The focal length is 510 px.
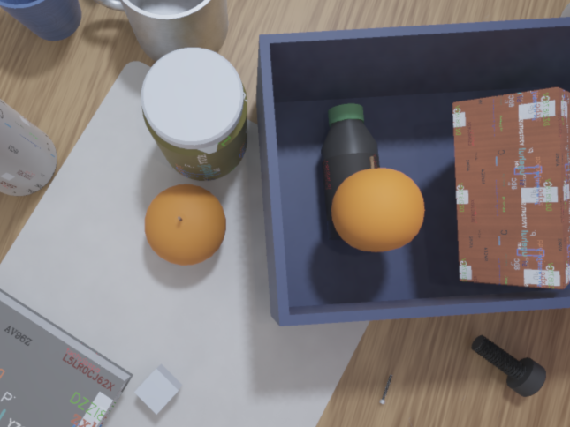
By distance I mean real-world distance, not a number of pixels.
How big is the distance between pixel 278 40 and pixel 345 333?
251 mm

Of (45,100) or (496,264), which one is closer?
(496,264)

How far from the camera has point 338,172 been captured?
0.42 m

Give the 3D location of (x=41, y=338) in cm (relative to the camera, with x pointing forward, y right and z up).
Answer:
(39.6, -19.6, -10.1)

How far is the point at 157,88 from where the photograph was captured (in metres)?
0.35

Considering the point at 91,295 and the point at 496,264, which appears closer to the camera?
the point at 496,264

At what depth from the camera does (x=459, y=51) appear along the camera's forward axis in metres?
0.40

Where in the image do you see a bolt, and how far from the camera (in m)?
[515,370], 0.434 m

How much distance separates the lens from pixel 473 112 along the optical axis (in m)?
0.35

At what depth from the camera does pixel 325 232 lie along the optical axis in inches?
17.91

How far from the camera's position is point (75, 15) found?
45.3 centimetres

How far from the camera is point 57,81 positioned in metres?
0.46

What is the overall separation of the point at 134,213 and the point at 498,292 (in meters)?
0.33

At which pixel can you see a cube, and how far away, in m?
(158, 388), 0.403 m

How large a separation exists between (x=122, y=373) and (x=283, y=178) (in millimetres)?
219

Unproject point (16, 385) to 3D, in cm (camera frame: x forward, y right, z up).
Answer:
(38.9, -21.4, -13.7)

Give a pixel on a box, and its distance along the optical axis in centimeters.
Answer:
[519,189], 34.1 centimeters

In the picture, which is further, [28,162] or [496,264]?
[28,162]

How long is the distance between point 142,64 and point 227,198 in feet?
0.50

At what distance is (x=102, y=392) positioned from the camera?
39.3cm
